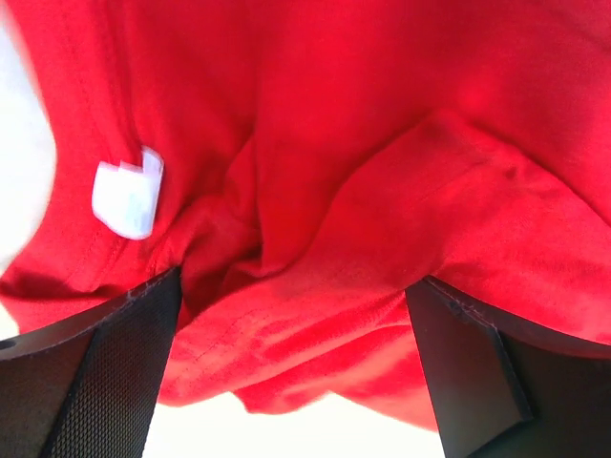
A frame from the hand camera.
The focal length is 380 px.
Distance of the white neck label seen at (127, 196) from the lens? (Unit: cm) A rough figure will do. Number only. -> 12
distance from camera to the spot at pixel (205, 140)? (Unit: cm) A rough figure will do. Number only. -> 12
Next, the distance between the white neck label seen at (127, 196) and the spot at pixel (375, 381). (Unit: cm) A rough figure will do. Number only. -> 13
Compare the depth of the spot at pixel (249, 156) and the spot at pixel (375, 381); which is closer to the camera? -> spot at pixel (249, 156)
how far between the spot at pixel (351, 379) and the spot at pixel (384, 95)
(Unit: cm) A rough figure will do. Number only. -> 12
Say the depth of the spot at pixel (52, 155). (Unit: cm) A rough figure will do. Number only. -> 12
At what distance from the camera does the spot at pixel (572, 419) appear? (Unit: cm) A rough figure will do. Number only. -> 6
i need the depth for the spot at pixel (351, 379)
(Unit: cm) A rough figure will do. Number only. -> 16
